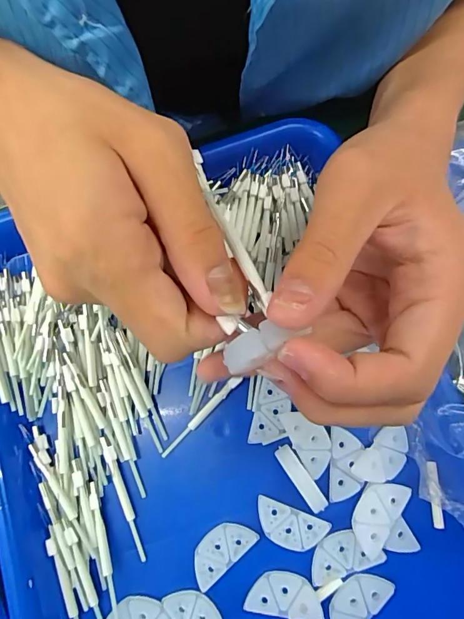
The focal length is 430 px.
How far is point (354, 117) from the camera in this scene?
0.266 m

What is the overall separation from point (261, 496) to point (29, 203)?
0.610ft

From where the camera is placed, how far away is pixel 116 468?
9.63 inches

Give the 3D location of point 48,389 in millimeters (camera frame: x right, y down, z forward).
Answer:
(-108, 47, 252)

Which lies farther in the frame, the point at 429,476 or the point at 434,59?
the point at 429,476

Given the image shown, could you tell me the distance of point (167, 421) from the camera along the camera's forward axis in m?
0.252

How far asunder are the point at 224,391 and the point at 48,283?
129 mm

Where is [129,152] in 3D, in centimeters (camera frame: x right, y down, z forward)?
(-3.5, -5.3, 14.6)

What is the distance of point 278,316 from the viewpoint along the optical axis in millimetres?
137

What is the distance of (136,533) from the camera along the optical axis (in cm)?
23.9

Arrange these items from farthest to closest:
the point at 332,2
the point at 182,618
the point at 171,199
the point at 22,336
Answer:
1. the point at 22,336
2. the point at 182,618
3. the point at 332,2
4. the point at 171,199

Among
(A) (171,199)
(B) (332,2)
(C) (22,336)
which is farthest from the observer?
(C) (22,336)

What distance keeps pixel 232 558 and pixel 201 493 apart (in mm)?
36

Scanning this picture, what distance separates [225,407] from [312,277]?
0.450 feet

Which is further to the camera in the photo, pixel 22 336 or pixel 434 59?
pixel 22 336

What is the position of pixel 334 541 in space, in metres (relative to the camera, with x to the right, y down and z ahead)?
(0.054, 0.123, 0.228)

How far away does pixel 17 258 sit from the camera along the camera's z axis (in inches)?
10.82

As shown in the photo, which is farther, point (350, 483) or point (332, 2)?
point (350, 483)

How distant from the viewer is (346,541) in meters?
0.227

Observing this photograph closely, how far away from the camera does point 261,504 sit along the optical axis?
9.29 inches

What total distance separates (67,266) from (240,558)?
0.180 metres

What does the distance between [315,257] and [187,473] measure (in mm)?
161

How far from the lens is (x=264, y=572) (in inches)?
8.95
